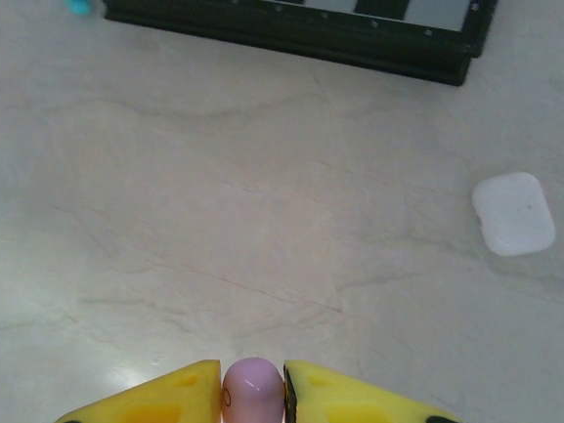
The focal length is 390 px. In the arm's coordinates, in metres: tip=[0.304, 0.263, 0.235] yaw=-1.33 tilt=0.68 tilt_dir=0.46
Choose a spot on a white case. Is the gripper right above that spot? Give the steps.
White case: at (515, 214)
Spot straight below the gripper: (252, 380)
Gap right in the picture ~ 0.155 m
Gap up in the picture ~ 0.083 m
Picture right, in the arm's axes = (cos(yaw), sin(yaw)) = (cos(-1.33), sin(-1.33)) = (0.238, -0.971)
Picture up, in the arm's axes = (-sin(yaw), cos(yaw)) = (0.971, 0.238)
Move = gap right * picture right + gap up * picture up = 0.155 * (0.238, -0.971) + 0.083 * (0.971, 0.238) = (0.117, -0.131) m
Goal = tip + move = (0.304, 0.263) + (0.117, -0.131) = (0.421, 0.132) m
Length of the move = sqrt(0.117**2 + (-0.131)**2) = 0.176 m
Lined up (within 0.02 m)? 0.176 >= 0.02, so no
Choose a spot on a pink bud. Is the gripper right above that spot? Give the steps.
Pink bud: at (253, 396)
Spot straight below the gripper: (252, 380)
Gap right in the picture ~ 0.001 m
Gap up in the picture ~ -0.002 m
Picture right, in the arm's axes = (cos(yaw), sin(yaw)) = (cos(-1.33), sin(-1.33)) = (0.238, -0.971)
Picture up, in the arm's axes = (-sin(yaw), cos(yaw)) = (0.971, 0.238)
Move = gap right * picture right + gap up * picture up = 0.001 * (0.238, -0.971) + (-0.002) * (0.971, 0.238) = (-0.002, -0.001) m
Goal = tip + move = (0.304, 0.263) + (-0.002, -0.001) = (0.302, 0.262) m
Length of the move = sqrt((-0.002)**2 + (-0.001)**2) = 0.002 m
Lined up (within 0.02 m)? 0.002 < 0.02, so yes
